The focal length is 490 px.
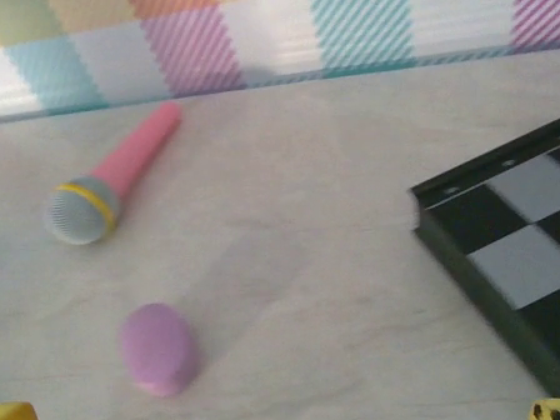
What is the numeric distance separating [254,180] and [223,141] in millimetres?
70

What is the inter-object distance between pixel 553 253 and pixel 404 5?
290 millimetres

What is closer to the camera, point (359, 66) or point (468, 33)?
point (468, 33)

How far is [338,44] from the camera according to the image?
491 millimetres

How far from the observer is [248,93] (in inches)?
20.02

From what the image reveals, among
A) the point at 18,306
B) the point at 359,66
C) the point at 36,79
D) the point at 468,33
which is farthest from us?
the point at 36,79

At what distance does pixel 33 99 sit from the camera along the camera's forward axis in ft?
1.97

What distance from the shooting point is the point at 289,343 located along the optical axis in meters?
0.30

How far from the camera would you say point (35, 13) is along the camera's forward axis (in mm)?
517

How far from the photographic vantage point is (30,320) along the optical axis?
0.37m

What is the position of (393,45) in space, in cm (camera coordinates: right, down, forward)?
(10.9, -15.8, 48.4)

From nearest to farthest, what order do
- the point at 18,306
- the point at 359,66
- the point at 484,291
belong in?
1. the point at 484,291
2. the point at 18,306
3. the point at 359,66

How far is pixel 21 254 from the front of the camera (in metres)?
0.42

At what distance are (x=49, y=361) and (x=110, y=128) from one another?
10.84 inches

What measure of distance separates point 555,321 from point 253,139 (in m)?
0.30

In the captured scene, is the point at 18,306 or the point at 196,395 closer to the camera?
the point at 196,395

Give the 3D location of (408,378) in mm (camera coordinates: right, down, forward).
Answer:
(71, 94, 268)

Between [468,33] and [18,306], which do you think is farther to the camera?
[468,33]

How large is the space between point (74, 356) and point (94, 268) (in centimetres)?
7.9

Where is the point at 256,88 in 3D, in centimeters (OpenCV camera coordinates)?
(-2.5, -13.1, 54.0)

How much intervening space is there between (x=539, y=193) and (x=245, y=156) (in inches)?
9.45

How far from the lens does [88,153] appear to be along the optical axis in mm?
508

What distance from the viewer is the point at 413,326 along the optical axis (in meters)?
0.29
